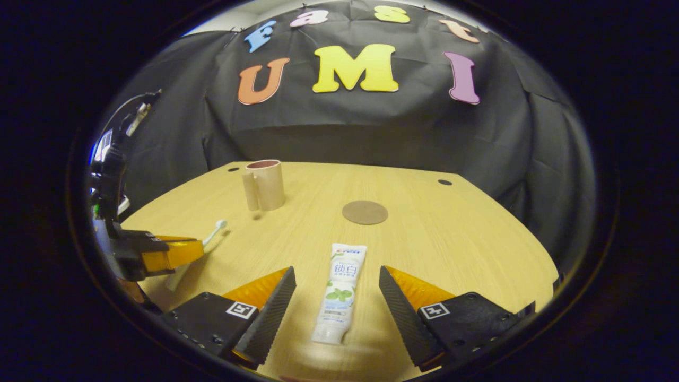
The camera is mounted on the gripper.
greater camera distance (the table at column 451, row 239, the point at column 315, row 314): The table at column 451, row 239.
depth reading for the point at column 275, row 301: 8.5 centimeters.
the coaster at column 364, row 211 depth (from camera): 33.2 centimeters.
